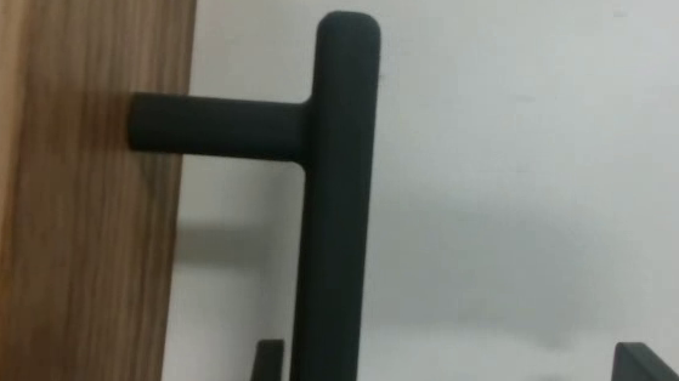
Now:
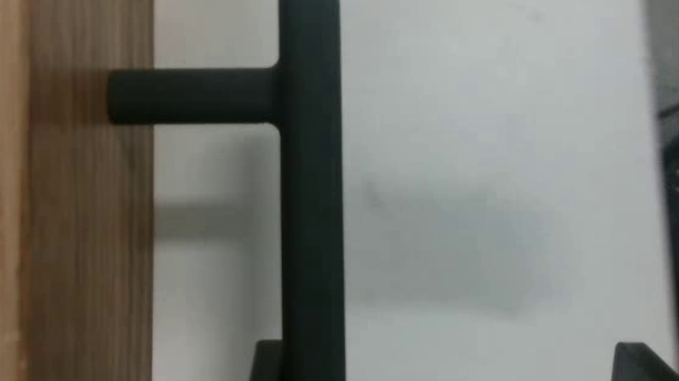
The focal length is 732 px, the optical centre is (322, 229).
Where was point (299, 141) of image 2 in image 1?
moved
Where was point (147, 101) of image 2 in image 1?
moved
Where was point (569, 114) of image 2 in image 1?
out of view
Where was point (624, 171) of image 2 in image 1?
out of view
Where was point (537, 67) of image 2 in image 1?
out of view
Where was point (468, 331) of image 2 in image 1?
out of view
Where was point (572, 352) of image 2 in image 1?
out of view
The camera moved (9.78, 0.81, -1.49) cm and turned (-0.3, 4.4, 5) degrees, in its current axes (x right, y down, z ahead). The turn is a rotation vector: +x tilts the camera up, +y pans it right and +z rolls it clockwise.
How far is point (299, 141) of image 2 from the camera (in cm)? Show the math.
In image 1: it moved, so can't triangulate
Estimated depth ~ 14.4 cm
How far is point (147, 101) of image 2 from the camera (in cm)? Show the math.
In image 1: it moved, so can't triangulate
Estimated depth ~ 15.5 cm
